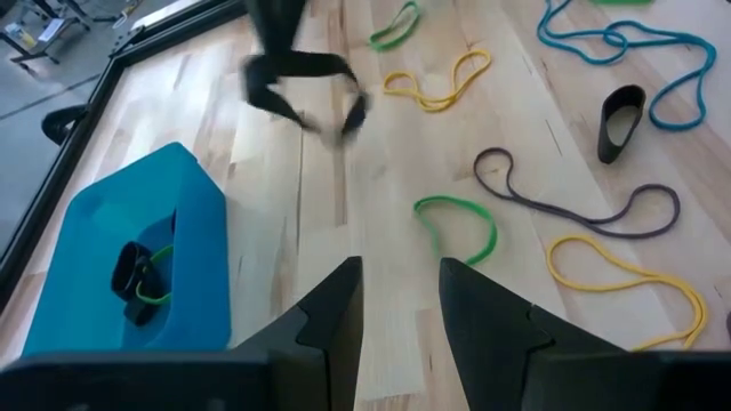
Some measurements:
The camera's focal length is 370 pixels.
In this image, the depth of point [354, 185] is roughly 31.6 centimetres.
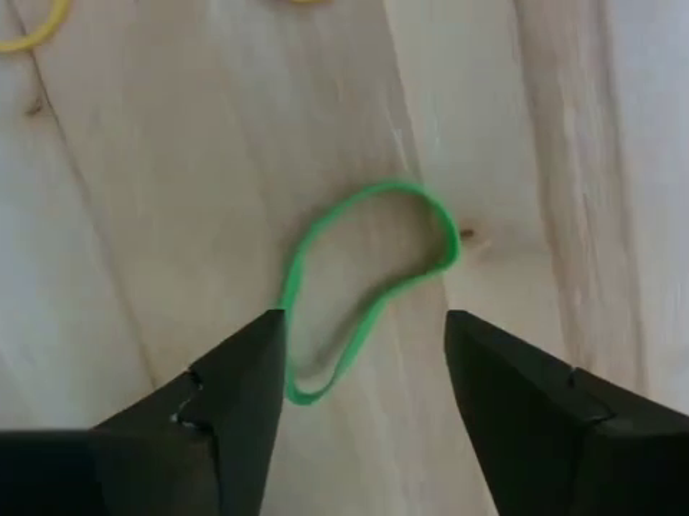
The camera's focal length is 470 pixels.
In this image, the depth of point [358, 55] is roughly 12.0 centimetres.
